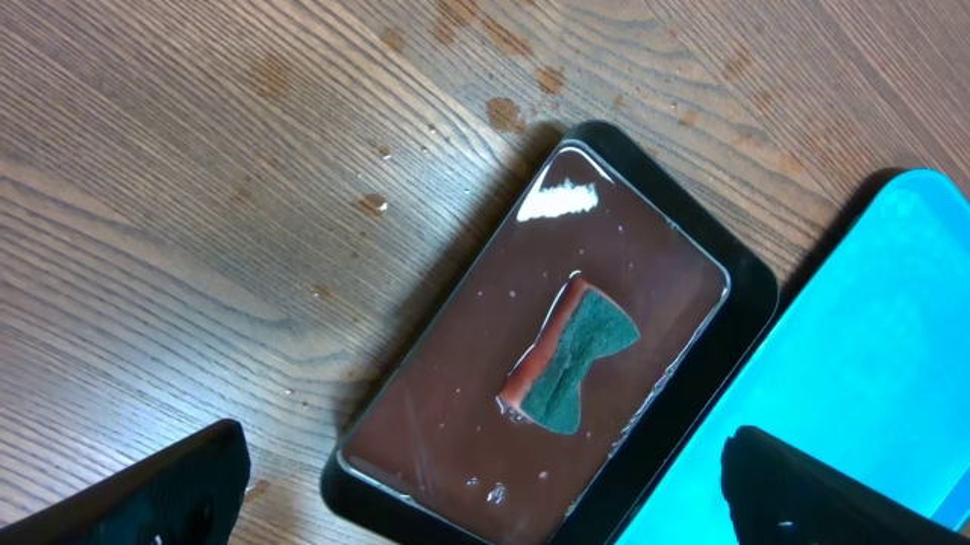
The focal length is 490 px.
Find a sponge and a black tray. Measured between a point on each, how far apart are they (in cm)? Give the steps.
Sponge: pixel (591, 330), depth ≈ 30.7 cm
Black tray: pixel (622, 486), depth ≈ 34.1 cm
Offset in the image plane ≈ 11.6 cm
Depth offset = 34.1 − 30.7 = 3.4 cm
Distance = √(offset in the image plane² + depth offset²) = √(11.6² + 3.4²) = 12.1 cm
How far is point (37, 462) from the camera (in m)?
0.27
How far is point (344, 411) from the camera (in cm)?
30.9
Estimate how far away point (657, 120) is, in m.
0.32
